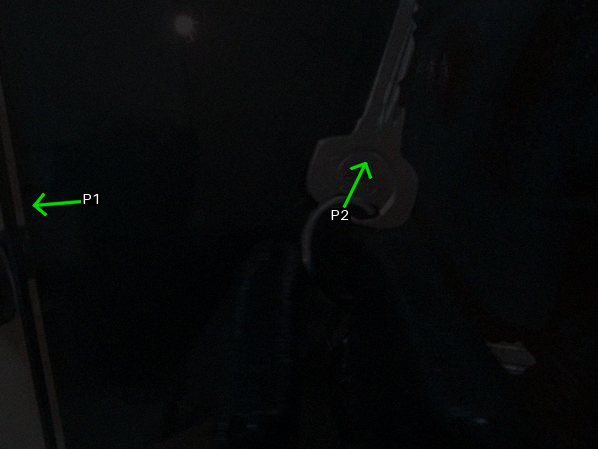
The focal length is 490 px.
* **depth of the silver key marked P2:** 0.100 metres
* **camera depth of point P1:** 0.098 metres
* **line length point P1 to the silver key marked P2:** 0.069 metres
